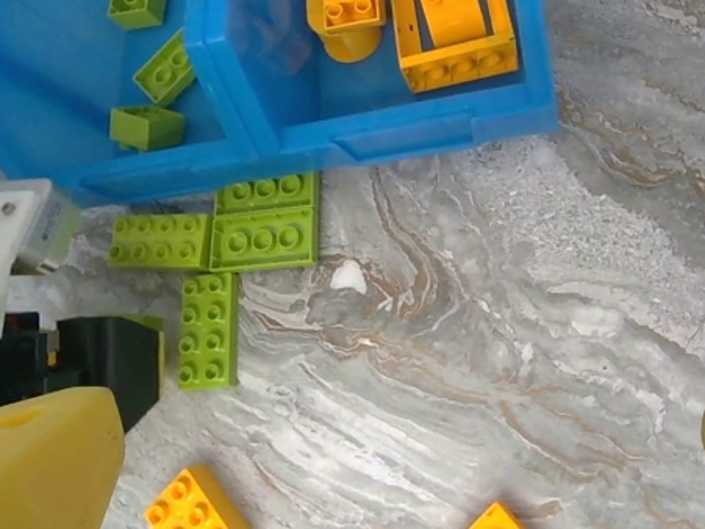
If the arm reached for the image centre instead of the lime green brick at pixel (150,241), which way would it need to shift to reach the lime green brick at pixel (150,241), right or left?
Left.
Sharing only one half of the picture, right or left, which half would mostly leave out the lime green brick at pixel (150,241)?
Right.
